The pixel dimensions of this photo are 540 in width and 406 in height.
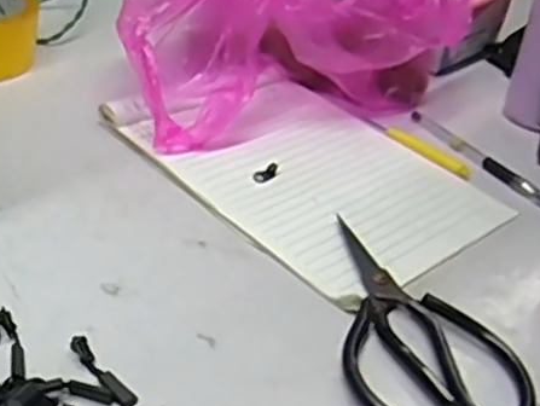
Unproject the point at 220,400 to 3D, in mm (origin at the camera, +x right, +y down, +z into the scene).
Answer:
(-26, 104, 400)

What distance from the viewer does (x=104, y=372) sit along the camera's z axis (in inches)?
15.65

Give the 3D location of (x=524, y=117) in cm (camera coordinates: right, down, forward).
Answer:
(22.1, -7.5, 68.7)

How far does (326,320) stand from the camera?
0.457 m

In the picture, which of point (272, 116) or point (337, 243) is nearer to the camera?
point (337, 243)

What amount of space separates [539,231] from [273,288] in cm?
21.7

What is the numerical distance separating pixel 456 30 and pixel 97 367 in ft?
1.381

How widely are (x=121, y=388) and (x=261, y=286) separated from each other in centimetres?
12.0

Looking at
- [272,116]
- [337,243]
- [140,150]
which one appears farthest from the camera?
[272,116]

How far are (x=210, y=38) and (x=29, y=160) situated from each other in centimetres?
17.2

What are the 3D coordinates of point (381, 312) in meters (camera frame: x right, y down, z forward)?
(0.065, 0.065, 0.459)

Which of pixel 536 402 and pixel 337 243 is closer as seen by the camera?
pixel 536 402

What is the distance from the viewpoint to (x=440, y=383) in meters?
0.421

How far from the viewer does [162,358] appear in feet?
1.364

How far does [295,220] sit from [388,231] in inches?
2.51

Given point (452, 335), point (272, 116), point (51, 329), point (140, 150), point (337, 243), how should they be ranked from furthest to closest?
point (272, 116), point (140, 150), point (337, 243), point (452, 335), point (51, 329)

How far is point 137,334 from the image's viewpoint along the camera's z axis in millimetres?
427

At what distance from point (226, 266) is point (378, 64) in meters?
0.247

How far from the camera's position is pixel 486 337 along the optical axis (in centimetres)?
45.9

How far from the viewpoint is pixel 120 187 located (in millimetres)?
549

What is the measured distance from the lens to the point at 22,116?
2.008ft

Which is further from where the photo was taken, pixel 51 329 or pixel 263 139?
pixel 263 139

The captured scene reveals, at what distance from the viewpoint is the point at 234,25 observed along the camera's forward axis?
0.591m
